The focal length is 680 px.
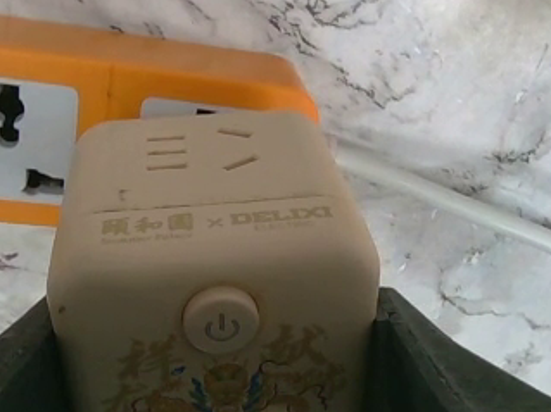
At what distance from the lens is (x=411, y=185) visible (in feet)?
0.753

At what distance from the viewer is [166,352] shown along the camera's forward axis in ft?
0.378

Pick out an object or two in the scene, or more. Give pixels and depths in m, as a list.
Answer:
- beige cube plug adapter (211, 288): 0.111 m

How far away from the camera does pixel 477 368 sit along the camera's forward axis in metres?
0.095

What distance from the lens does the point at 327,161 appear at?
13.5cm

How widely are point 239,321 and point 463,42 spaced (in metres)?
0.140

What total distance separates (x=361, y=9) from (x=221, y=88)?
5.6 cm

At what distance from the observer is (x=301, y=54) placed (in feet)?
0.680

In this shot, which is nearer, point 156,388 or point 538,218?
point 156,388

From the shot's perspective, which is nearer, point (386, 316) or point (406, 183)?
point (386, 316)

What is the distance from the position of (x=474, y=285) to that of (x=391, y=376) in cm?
16.0

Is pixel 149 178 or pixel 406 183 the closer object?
pixel 149 178

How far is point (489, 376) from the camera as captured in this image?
9.2 cm

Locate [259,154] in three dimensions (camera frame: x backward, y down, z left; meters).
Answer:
(-0.136, -0.010, 0.003)

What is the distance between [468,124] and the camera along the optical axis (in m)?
0.228

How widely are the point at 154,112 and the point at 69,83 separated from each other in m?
0.022

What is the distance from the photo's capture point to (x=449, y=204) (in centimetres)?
23.3

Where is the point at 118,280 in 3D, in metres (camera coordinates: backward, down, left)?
(-0.108, 0.012, 0.025)
